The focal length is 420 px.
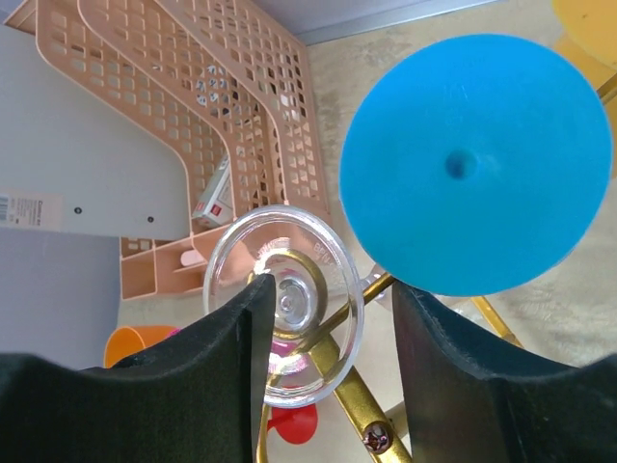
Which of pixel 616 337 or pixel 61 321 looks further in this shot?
pixel 61 321

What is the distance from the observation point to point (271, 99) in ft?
1.65

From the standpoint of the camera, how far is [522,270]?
0.346 ft

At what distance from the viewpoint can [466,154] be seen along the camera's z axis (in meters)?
0.11

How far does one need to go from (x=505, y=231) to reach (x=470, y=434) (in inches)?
2.46

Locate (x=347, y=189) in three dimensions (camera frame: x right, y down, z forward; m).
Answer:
(0.012, -0.013, 0.131)

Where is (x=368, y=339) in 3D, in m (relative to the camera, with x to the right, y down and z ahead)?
(0.073, 0.129, 0.496)

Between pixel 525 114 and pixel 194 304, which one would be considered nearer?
pixel 525 114

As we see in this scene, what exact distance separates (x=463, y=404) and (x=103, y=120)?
588 millimetres

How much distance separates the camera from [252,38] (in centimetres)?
49.9

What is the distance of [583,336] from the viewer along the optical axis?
37.0 cm

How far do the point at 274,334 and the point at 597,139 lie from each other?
0.11m

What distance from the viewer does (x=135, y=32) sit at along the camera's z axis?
0.46m

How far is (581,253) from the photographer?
1.245 feet

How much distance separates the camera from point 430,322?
95 millimetres

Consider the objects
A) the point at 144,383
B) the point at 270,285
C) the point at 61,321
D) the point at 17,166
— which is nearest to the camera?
the point at 144,383
